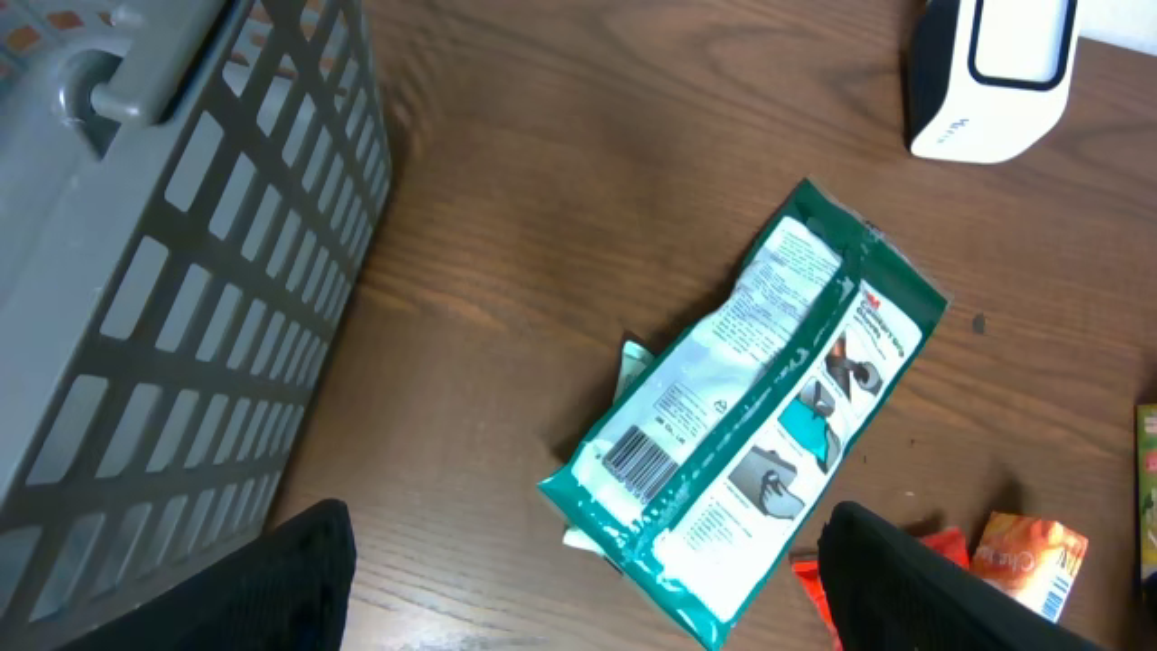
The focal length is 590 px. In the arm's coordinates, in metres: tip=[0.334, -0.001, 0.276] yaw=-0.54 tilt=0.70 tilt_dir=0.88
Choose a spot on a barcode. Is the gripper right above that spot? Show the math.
Barcode: at (637, 460)
Spot straight below the gripper: (523, 481)
Gap right in the picture ≈ 0.063 m
Gap up in the picture ≈ 0.015 m
Picture right, in the arm's axes = (cos(yaw), sin(yaw)) = (cos(-0.54), sin(-0.54)) = (0.858, -0.514)
Picture up, in the arm's axes = (-sin(yaw), cos(yaw)) = (0.514, 0.858)
Move = gap right × picture right + gap up × picture up = 0.063 × (0.858, -0.514) + 0.015 × (0.514, 0.858) = (0.062, -0.020) m
Target = tip + move = (0.334, -0.001) + (0.062, -0.020) = (0.396, -0.021) m
Length of the move = √(0.062² + (-0.020)²) = 0.065 m
Lined up (within 0.02 m)? 0.065 ≥ 0.02, so no
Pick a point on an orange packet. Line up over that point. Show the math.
Orange packet: at (1031, 552)
Spot straight below the gripper: (523, 481)
Gap right in the picture ≈ 0.305 m
Gap up in the picture ≈ -0.038 m
Picture right, in the arm's axes = (cos(yaw), sin(yaw)) = (cos(-0.54), sin(-0.54)) = (0.858, -0.514)
Picture up, in the arm's axes = (-sin(yaw), cos(yaw)) = (0.514, 0.858)
Move = gap right × picture right + gap up × picture up = 0.305 × (0.858, -0.514) + (-0.038) × (0.514, 0.858) = (0.242, -0.189) m
Target = tip + move = (0.334, -0.001) + (0.242, -0.189) = (0.576, -0.190) m
Length of the move = √(0.242² + (-0.189)²) = 0.307 m
Lined up to begin with (within 0.02 m)? 0.307 ≥ 0.02, so no
